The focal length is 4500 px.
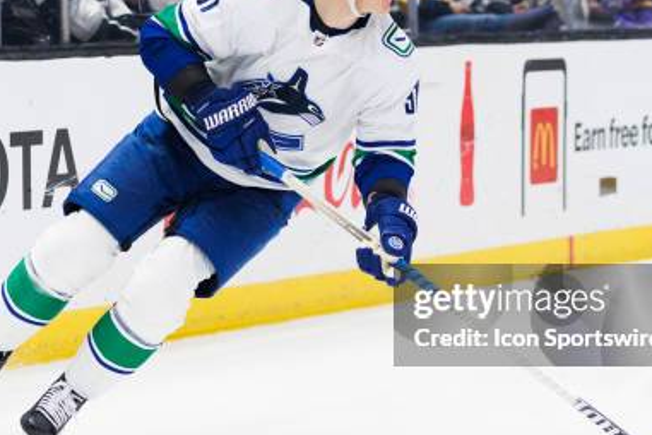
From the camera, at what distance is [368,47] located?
982 cm

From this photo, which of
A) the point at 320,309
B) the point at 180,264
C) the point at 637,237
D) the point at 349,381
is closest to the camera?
the point at 180,264

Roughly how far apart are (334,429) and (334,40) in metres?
1.25

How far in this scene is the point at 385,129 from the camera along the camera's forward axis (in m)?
9.86

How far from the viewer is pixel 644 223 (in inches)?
703

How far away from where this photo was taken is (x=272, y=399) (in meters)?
11.6

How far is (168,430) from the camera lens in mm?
10649

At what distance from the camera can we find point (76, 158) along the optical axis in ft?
42.6

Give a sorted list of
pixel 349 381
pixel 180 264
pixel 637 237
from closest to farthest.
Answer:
pixel 180 264 < pixel 349 381 < pixel 637 237

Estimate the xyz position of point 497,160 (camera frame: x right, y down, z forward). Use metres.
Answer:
(0.62, -0.21, 16.22)

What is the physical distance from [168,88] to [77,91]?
131 inches

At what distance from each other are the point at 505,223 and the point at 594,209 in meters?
1.01

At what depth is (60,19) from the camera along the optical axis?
13.3 metres

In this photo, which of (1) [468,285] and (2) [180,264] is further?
(1) [468,285]

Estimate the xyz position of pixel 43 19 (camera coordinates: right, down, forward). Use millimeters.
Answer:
(-822, -576, 13110)

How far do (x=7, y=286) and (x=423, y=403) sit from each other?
1.96 meters

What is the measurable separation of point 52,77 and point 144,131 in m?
2.72

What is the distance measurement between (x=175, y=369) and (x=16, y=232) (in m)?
0.59

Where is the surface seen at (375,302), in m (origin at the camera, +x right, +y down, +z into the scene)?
(0.17, 0.29, 15.44)

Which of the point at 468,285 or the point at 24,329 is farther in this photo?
the point at 468,285

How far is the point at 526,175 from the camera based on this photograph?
54.2 feet

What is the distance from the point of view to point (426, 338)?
1224 centimetres
